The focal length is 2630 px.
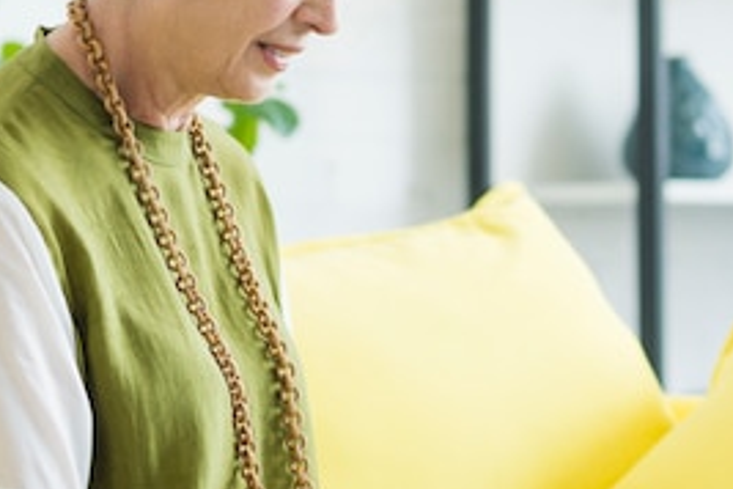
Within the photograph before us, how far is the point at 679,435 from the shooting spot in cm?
268

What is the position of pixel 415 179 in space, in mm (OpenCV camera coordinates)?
(70, -91, 3706)

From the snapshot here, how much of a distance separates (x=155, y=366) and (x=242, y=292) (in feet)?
0.69

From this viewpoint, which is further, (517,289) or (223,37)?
(517,289)

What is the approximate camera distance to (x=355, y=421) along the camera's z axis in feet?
8.25

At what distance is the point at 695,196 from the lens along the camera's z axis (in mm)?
3580

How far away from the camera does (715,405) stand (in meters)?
2.69

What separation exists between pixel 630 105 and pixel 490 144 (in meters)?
0.29

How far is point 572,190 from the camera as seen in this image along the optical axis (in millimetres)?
3684

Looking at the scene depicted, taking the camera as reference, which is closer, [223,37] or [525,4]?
[223,37]

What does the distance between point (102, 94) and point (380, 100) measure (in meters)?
1.65

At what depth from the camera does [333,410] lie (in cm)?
251

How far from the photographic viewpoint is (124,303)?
1.94 m

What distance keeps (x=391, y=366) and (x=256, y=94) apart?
1.87 ft

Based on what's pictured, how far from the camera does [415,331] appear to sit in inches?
104

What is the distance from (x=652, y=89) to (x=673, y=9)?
480mm

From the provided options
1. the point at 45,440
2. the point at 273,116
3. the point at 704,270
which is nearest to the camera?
the point at 45,440

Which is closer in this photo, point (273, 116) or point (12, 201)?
point (12, 201)

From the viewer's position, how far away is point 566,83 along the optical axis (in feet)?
12.6

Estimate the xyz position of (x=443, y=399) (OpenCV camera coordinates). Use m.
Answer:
(0.08, 0.15, 2.59)

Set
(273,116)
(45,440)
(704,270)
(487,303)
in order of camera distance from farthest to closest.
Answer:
(704,270) → (273,116) → (487,303) → (45,440)

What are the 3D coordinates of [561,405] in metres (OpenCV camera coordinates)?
(0.20, 0.17, 2.70)

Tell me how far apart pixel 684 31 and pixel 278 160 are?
2.49 ft
